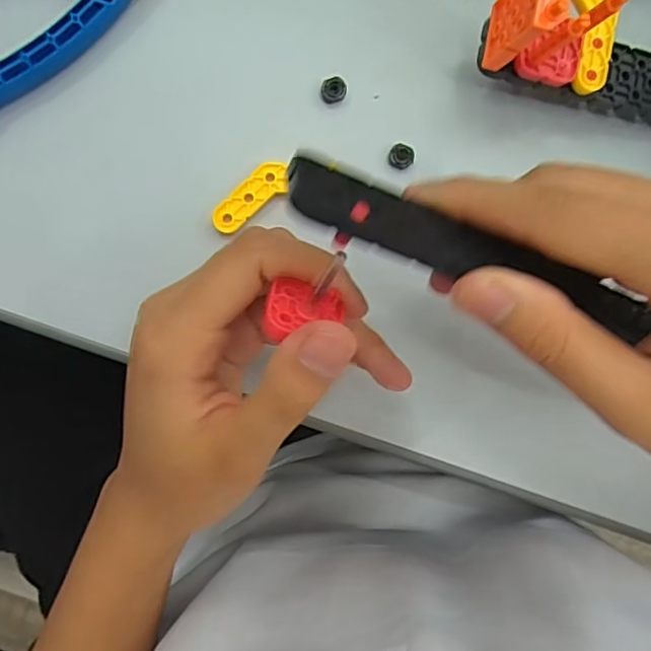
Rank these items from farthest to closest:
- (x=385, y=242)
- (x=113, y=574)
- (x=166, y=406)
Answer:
(x=113, y=574), (x=166, y=406), (x=385, y=242)

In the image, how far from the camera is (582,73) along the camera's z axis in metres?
0.233

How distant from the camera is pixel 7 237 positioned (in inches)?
10.14

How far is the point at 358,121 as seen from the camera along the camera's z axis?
25.7cm

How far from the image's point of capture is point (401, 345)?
0.263 meters

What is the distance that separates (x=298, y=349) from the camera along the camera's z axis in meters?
0.167

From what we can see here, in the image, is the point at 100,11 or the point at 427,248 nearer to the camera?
the point at 427,248

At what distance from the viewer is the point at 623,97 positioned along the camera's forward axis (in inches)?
9.60

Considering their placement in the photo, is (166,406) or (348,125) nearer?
(166,406)

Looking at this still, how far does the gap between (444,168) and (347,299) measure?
0.099 metres

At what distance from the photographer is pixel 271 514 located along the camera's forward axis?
1.118ft

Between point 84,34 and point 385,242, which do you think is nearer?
point 385,242

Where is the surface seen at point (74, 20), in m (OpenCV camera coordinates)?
(-0.101, -0.123, 0.236)

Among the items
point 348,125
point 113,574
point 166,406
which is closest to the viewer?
point 166,406

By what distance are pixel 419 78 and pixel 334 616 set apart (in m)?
0.229

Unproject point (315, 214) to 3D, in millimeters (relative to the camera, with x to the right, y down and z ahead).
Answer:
(-2, -28, 147)

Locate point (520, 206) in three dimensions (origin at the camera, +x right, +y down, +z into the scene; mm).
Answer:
(53, -32, 157)

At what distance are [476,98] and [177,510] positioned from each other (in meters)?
0.209

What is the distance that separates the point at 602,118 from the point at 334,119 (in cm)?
11.9

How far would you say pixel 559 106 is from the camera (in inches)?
10.18

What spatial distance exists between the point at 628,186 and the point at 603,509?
175mm

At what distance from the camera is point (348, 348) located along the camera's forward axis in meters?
0.168
